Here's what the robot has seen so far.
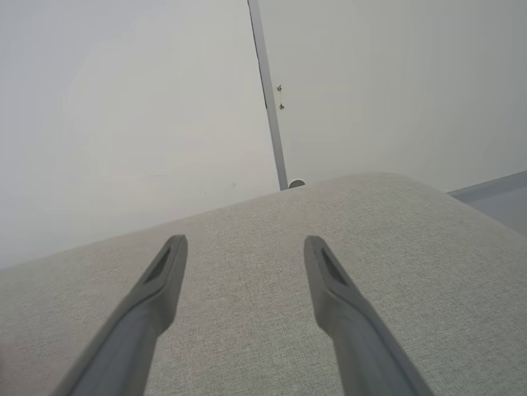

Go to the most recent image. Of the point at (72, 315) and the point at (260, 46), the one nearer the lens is the point at (72, 315).
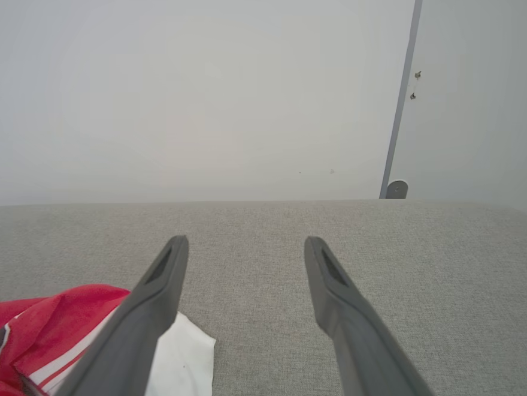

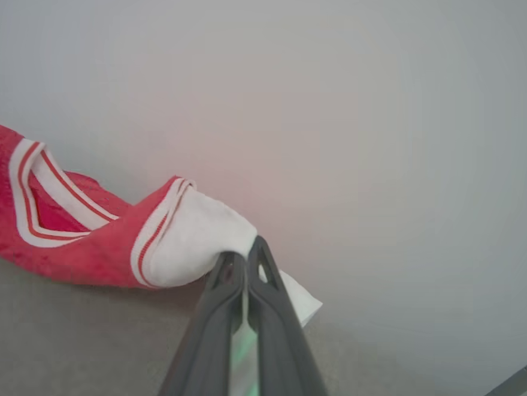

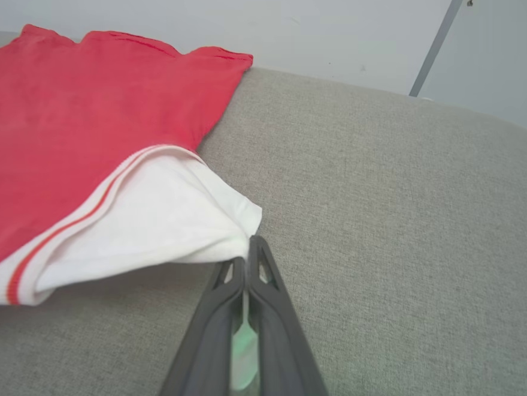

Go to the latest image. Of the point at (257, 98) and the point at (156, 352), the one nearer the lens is the point at (156, 352).
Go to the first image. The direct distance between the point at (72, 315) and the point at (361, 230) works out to 31.2 centimeters.
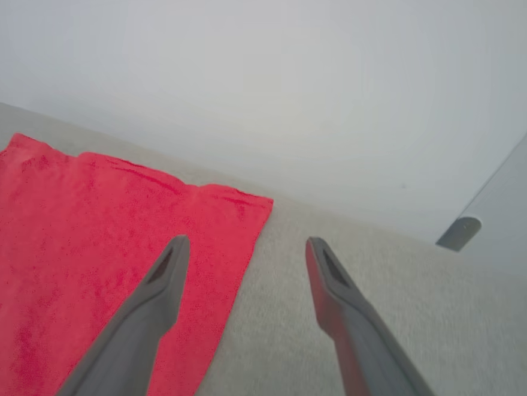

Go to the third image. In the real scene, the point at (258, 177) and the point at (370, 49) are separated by 19.8 centimeters, point to point.
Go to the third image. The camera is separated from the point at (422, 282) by 37.8 centimeters.
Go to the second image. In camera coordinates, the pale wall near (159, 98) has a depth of 52.7 centimeters.
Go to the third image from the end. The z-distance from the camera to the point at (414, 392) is 26.2 centimeters.
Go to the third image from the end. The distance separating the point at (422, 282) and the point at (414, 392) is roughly 14.8 centimeters.
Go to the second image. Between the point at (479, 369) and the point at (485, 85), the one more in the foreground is the point at (479, 369).
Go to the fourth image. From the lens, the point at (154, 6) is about 56.2 centimeters away.
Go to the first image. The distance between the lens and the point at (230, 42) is 51.8 centimeters.
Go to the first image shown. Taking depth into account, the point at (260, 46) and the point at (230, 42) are 6.2 centimeters apart.
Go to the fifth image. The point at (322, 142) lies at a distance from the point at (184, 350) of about 37.4 centimeters.
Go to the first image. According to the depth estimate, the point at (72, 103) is 49.0 centimeters from the camera.
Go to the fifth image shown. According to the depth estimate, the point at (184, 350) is 21.8 centimeters from the camera.
